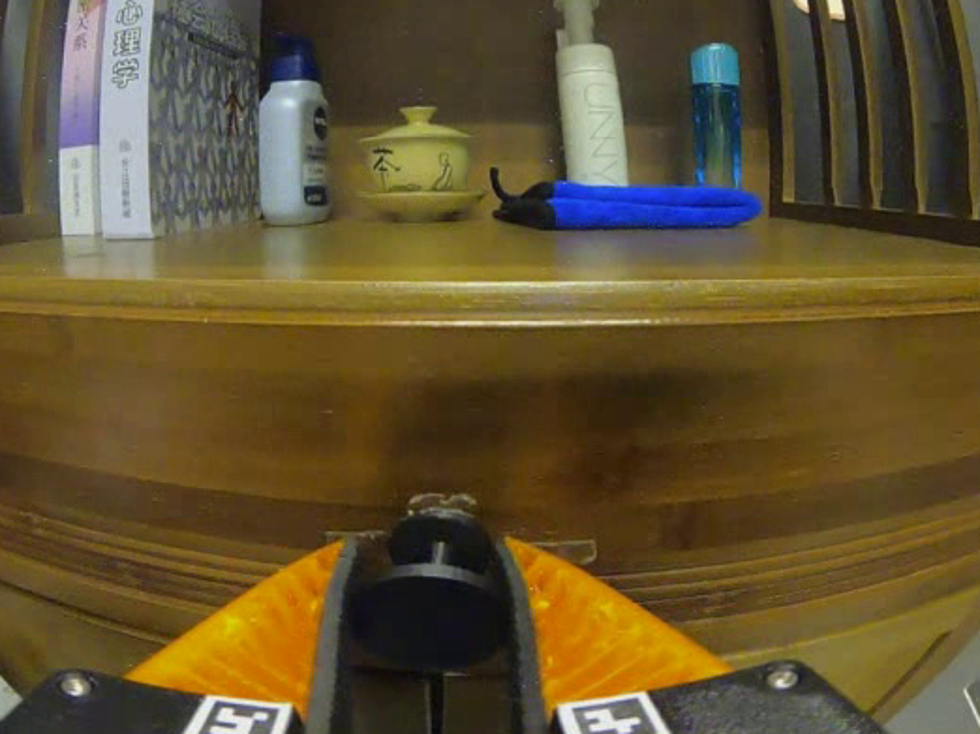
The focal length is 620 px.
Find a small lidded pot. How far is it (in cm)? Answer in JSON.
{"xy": [417, 160], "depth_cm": 38.1}
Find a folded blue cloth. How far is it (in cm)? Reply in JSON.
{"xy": [631, 203], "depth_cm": 32.8}
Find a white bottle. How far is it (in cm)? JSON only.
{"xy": [293, 134], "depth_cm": 36.8}
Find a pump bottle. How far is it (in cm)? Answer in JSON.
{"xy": [590, 91], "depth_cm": 40.5}
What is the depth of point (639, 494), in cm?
16.2
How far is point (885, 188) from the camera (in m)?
0.313
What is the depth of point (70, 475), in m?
0.179
